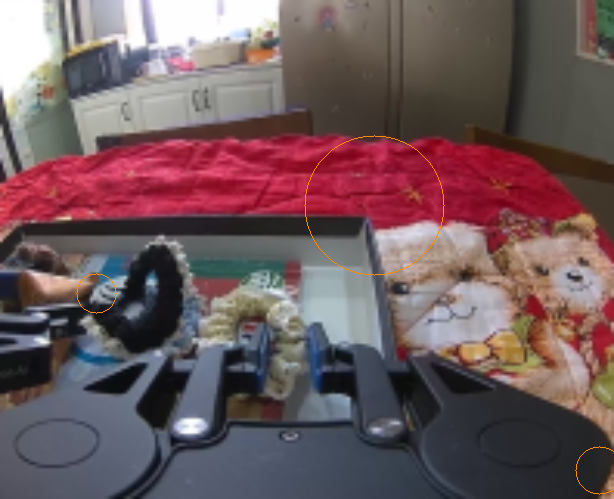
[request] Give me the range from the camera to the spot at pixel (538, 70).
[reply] Approx. 87.7cm.
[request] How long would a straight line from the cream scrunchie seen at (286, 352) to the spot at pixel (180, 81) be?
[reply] Approx. 171.3cm.
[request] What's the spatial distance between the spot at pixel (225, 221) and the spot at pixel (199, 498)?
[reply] Approx. 19.8cm.
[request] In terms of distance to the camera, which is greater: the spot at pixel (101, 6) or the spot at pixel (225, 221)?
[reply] The spot at pixel (101, 6).
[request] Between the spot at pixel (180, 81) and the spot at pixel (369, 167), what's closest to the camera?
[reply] The spot at pixel (369, 167).
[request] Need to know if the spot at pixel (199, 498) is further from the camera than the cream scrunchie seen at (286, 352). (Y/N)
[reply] N.
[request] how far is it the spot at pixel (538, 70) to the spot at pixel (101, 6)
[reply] Approx. 247.9cm.
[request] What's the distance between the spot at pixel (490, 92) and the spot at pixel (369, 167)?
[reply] Approx. 108.3cm.
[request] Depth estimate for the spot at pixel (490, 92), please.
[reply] Approx. 105.6cm.
